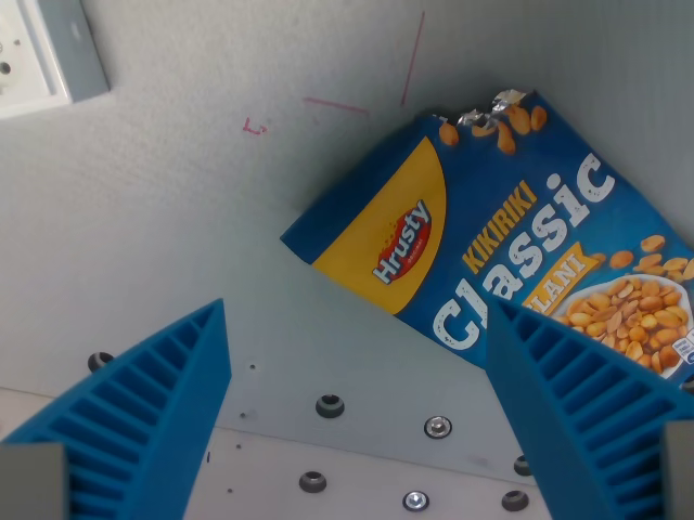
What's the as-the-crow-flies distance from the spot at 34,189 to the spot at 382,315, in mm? Roughly 202 mm in a straight line.
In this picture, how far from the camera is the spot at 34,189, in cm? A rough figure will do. I'd say 35 cm.
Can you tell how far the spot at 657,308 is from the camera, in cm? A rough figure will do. The spot at 657,308 sits about 36 cm away.
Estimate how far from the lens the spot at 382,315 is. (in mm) 387 mm from the camera.
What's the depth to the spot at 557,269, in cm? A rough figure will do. 34 cm from the camera.
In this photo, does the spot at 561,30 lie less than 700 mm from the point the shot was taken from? Yes.
